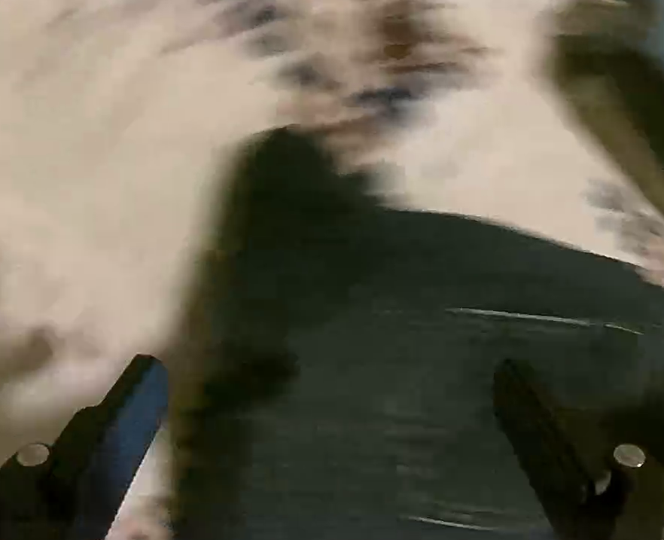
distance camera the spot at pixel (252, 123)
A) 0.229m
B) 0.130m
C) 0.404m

A)

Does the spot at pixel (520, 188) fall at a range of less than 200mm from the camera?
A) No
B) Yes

A)

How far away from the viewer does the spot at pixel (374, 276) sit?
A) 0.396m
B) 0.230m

B)

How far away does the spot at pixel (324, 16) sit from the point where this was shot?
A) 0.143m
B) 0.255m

B)

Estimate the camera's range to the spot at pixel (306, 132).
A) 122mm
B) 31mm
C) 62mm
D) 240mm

D)

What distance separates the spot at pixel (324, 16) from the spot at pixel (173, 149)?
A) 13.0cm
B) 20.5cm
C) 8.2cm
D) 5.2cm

A)

